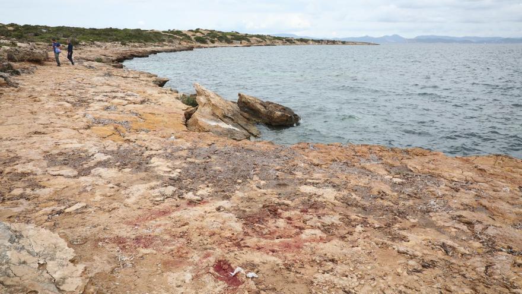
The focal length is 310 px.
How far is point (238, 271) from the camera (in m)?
4.734
